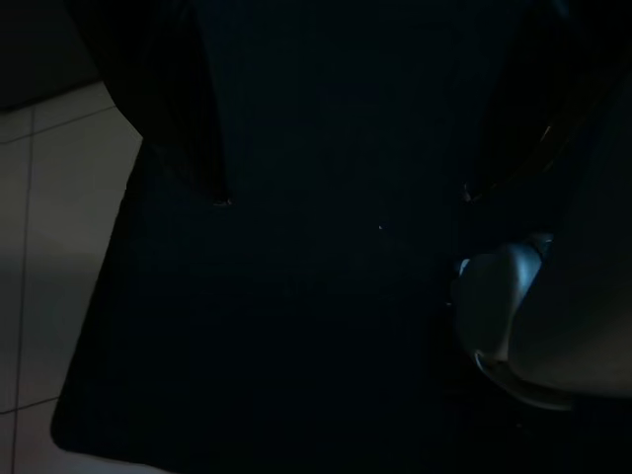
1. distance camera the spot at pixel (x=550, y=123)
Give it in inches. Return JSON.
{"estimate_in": 3.0}
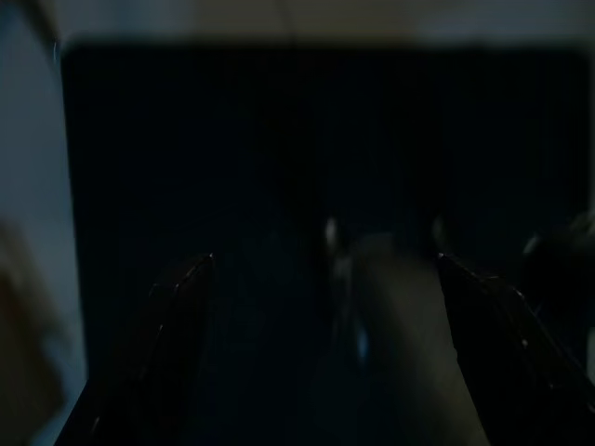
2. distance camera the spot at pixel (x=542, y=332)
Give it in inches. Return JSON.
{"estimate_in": 2.7}
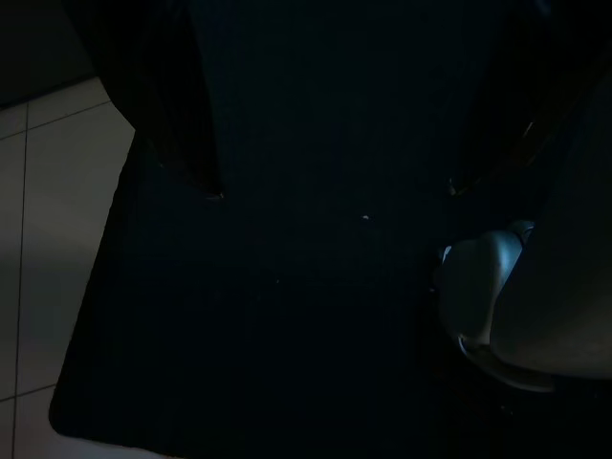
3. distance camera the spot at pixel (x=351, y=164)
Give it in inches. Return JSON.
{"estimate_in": 16.6}
